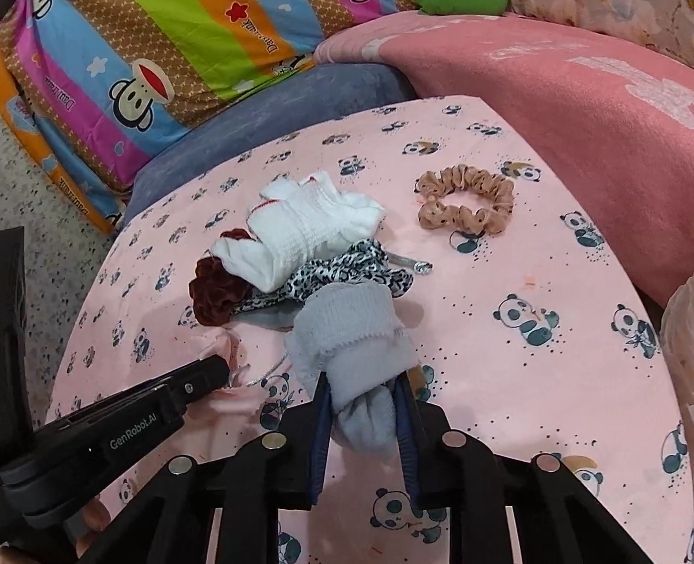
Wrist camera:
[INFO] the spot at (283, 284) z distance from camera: 0.18 metres.
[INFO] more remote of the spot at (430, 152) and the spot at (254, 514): The spot at (430, 152).
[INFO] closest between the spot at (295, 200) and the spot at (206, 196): The spot at (295, 200).
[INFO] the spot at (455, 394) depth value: 0.14 metres.
